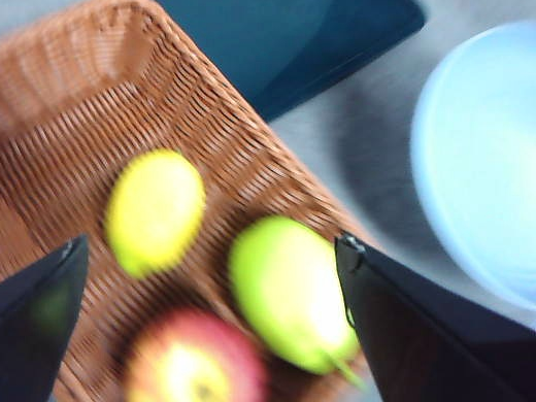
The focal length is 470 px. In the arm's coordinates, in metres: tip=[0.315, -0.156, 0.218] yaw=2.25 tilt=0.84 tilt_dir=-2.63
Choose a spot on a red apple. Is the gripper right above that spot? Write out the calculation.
Red apple: pixel (191, 365)
Where the gripper would land: (166, 317)
Offset right in the image ~ 0.013 m
Offset up in the image ~ -0.023 m
Image right, in the arm's axes = (cos(yaw), sin(yaw)) = (cos(2.25), sin(2.25)) = (-0.628, 0.778)
Image up, in the arm's axes = (-sin(yaw), cos(yaw)) = (-0.778, -0.628)
Move = offset right * image right + offset up * image up = 0.013 * (-0.628, 0.778) + (-0.023) * (-0.778, -0.628) = (0.010, 0.025) m
Goal = tip + move = (0.315, -0.156) + (0.010, 0.025) = (0.325, -0.131) m
Distance to move = sqrt(0.010**2 + 0.025**2) = 0.027 m
Lined up (within 0.02 m)? 0.027 >= 0.02, so no
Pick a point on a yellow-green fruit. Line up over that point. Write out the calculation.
Yellow-green fruit: pixel (294, 294)
Where the gripper would land: (166, 317)
Offset right in the image ~ 0.070 m
Offset up in the image ~ 0.013 m
Image right, in the arm's axes = (cos(yaw), sin(yaw)) = (cos(2.25), sin(2.25)) = (-0.628, 0.778)
Image up, in the arm's axes = (-sin(yaw), cos(yaw)) = (-0.778, -0.628)
Move = offset right * image right + offset up * image up = 0.070 * (-0.628, 0.778) + 0.013 * (-0.778, -0.628) = (-0.054, 0.046) m
Goal = tip + move = (0.315, -0.156) + (-0.054, 0.046) = (0.261, -0.110) m
Distance to move = sqrt((-0.054)**2 + 0.046**2) = 0.071 m
Lined up before the move (within 0.02 m)? 0.071 >= 0.02, so no
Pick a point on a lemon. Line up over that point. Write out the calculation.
Lemon: pixel (156, 210)
Where the gripper would land: (166, 317)
Offset right in the image ~ -0.008 m
Offset up in the image ~ 0.063 m
Image right, in the arm's axes = (cos(yaw), sin(yaw)) = (cos(2.25), sin(2.25)) = (-0.628, 0.778)
Image up, in the arm's axes = (-sin(yaw), cos(yaw)) = (-0.778, -0.628)
Move = offset right * image right + offset up * image up = -0.008 * (-0.628, 0.778) + 0.063 * (-0.778, -0.628) = (-0.044, -0.046) m
Goal = tip + move = (0.315, -0.156) + (-0.044, -0.046) = (0.271, -0.202) m
Distance to move = sqrt((-0.044)**2 + (-0.046)**2) = 0.064 m
Lined up before the move (within 0.02 m)? 0.064 >= 0.02, so no
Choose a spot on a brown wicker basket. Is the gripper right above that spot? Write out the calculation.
Brown wicker basket: pixel (32, 93)
Where the gripper would land: (166, 317)
Offset right in the image ~ -0.100 m
Offset up in the image ~ 0.158 m
Image right, in the arm's axes = (cos(yaw), sin(yaw)) = (cos(2.25), sin(2.25)) = (-0.628, 0.778)
Image up, in the arm's axes = (-sin(yaw), cos(yaw)) = (-0.778, -0.628)
Move = offset right * image right + offset up * image up = -0.100 * (-0.628, 0.778) + 0.158 * (-0.778, -0.628) = (-0.060, -0.177) m
Goal = tip + move = (0.315, -0.156) + (-0.060, -0.177) = (0.255, -0.333) m
Distance to move = sqrt((-0.060)**2 + (-0.177)**2) = 0.187 m
Lined up (within 0.02 m)? 0.187 >= 0.02, so no
